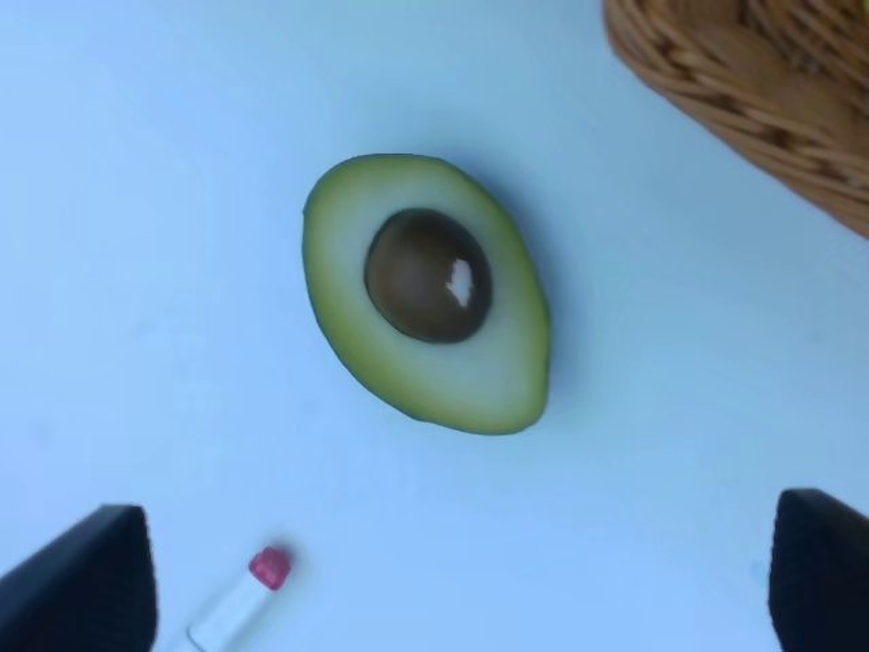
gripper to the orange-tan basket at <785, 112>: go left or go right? Confirmed: right.
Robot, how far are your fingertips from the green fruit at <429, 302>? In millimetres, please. 125 millimetres in a straight line.
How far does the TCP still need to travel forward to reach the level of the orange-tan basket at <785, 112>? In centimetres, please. Estimated 10.9 centimetres.
